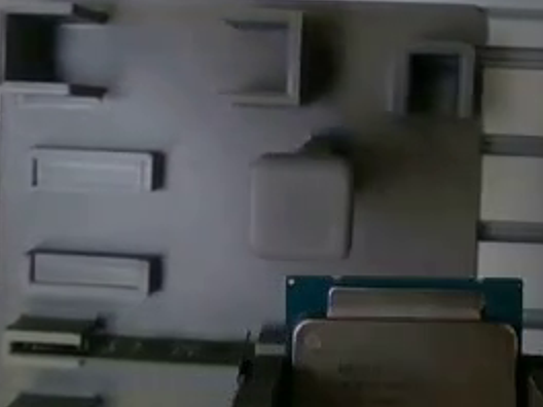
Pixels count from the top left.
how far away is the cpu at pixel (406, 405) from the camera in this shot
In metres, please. 0.157m.
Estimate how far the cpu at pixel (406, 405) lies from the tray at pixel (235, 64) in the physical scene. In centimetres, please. 23.3cm.
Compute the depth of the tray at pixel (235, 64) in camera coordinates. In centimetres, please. 36.3cm.
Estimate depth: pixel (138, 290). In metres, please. 0.370m.
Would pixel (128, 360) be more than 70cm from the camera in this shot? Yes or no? No.
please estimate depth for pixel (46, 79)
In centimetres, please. 37.0cm.
